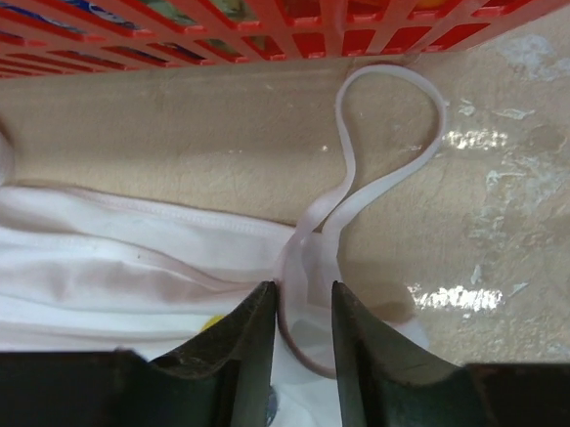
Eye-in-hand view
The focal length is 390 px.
How far does the camera sit from the spot at pixel (384, 179), in centimeters?
=> 15.9cm
What's the depth of the spot at pixel (142, 415) in this frame, in centimeters?
=> 4.0cm
In three-dimensional space, how far apart are the spot at pixel (142, 415) and the spot at pixel (489, 57), in centimeters?
=> 15.9cm
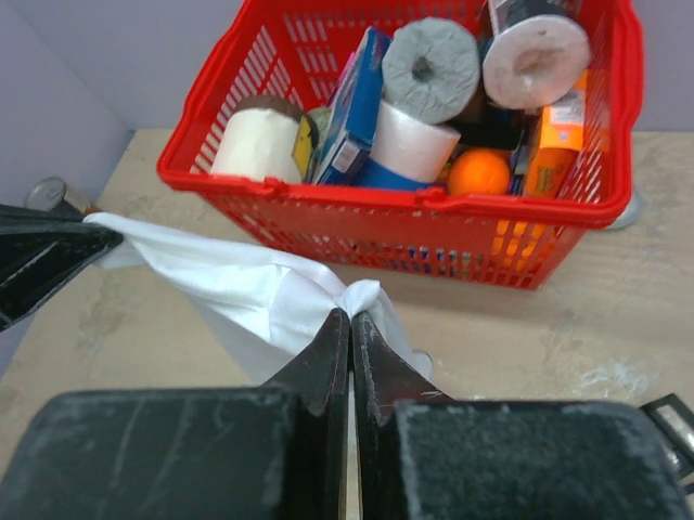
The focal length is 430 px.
How far does the camera sit from the spot at pixel (628, 80), in centimeters?
=> 35.5cm
What's the depth of the spot at pixel (419, 166) in this frame, in centimeters?
=> 49.1cm
In three-dimensional space, how far apart are the spot at pixel (233, 141) and the spot at pixel (419, 166), in centimeters?
=> 20.9cm
